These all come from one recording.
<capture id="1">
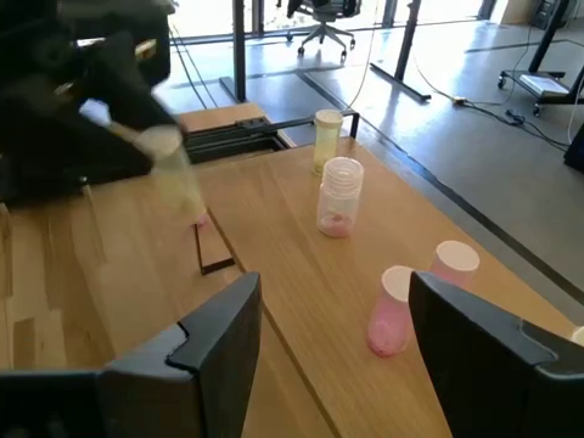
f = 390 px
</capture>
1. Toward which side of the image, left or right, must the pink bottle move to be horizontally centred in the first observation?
Left
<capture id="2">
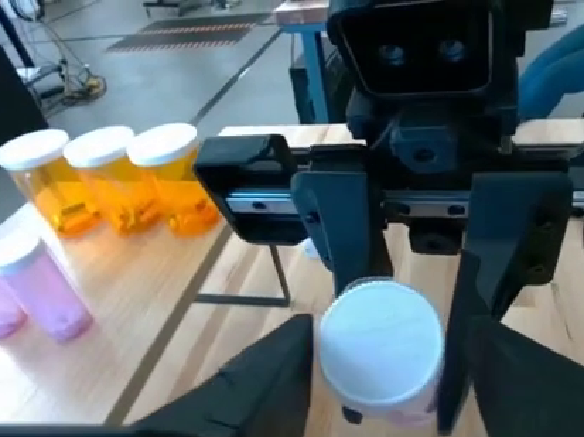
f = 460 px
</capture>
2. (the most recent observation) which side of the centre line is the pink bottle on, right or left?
Left
